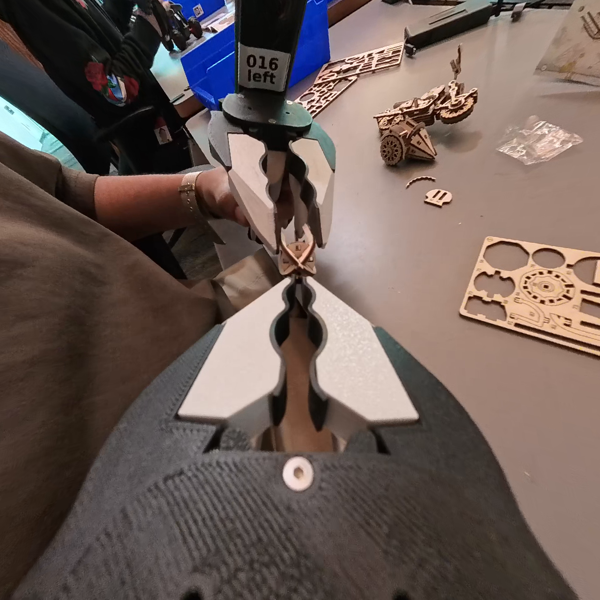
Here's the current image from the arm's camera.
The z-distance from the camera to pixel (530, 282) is 21.1 cm.
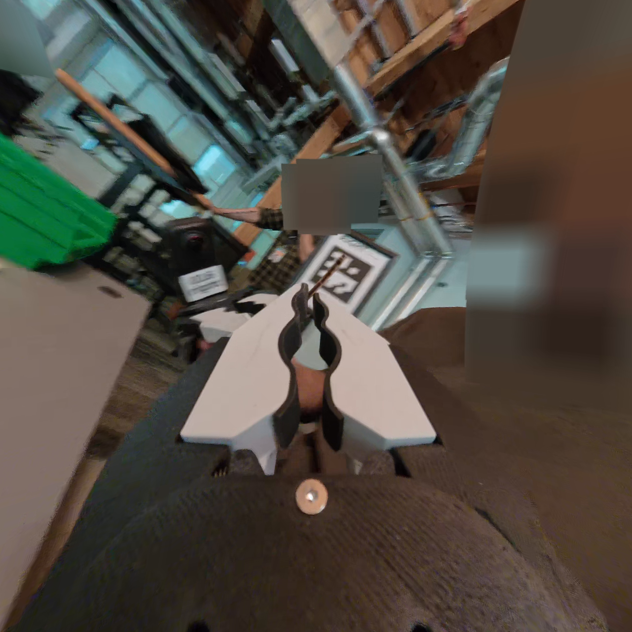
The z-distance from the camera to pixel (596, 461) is 15.3 cm.
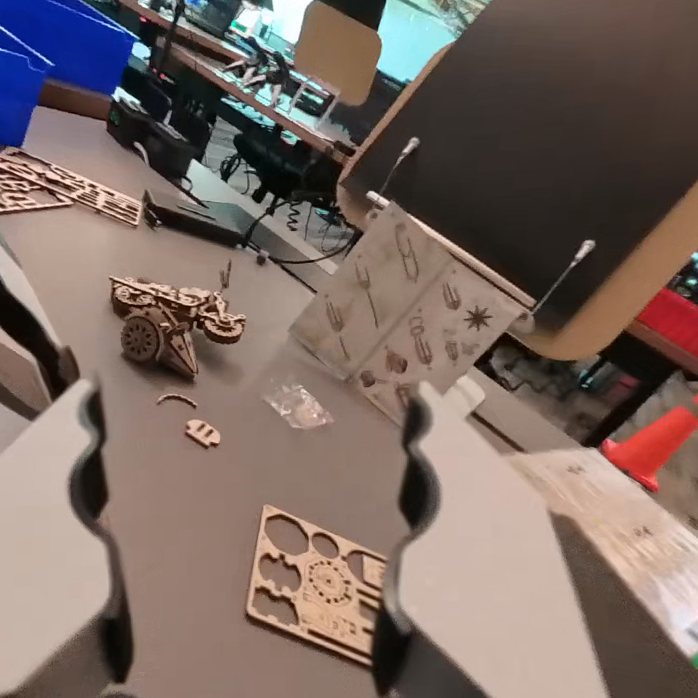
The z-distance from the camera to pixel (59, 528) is 7.4 cm.
